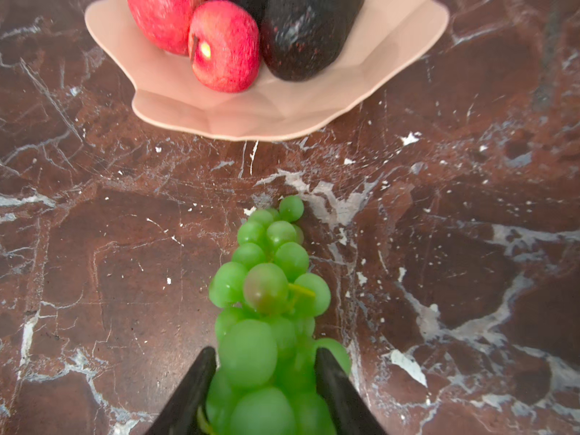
The camera depth at the spot at pixel x=157, y=262 is 200mm.
Comparing the spot at pixel x=166, y=183 with the spot at pixel x=336, y=391, the nearer to the camera is the spot at pixel x=336, y=391.
From the lens, the spot at pixel x=397, y=210 is about 200mm away.
In camera coordinates, the spot at pixel x=377, y=405 has a depth of 177mm.
The camera sees the spot at pixel x=199, y=265 at a depth of 198mm.
